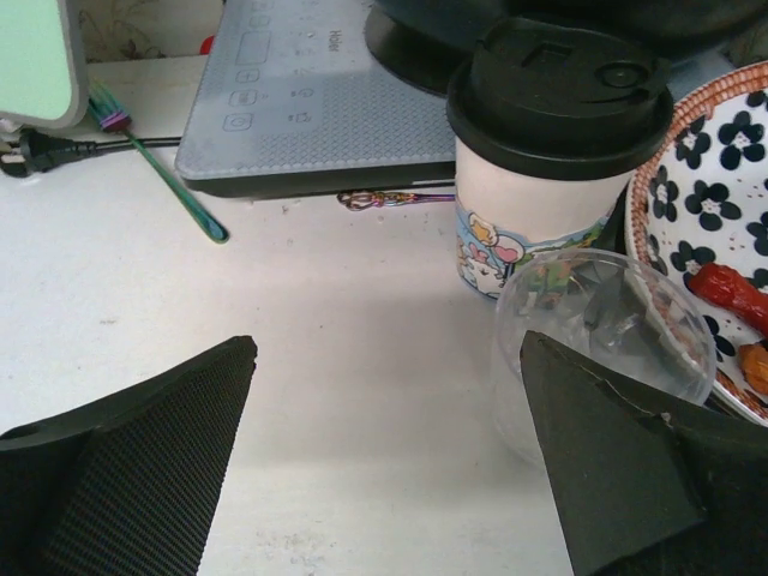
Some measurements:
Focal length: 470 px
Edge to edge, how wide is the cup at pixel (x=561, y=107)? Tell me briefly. The cup at pixel (x=561, y=107): about 8.4 cm.
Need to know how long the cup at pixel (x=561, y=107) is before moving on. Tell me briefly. around 11.9 cm
